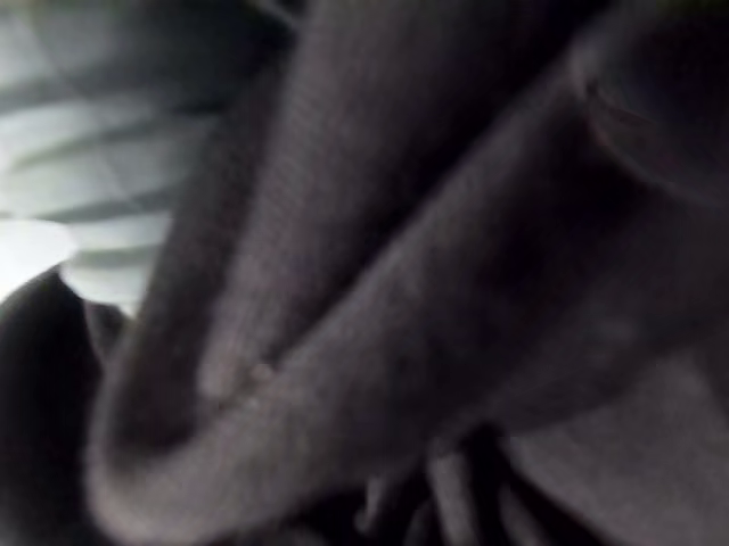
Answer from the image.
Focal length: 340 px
Q1. How far is it from the spot at (194, 337) over to the spot at (309, 372) (m)? Round it. Format: JSON
A1. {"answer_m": 0.04}

Q2. need distance the spot at (292, 230) to the spot at (272, 507)
Use m. Round it. Format: JSON
A2. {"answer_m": 0.05}

Q3. what depth is the spot at (292, 230) at
Use m. Round it. Format: JSON
A3. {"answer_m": 0.07}

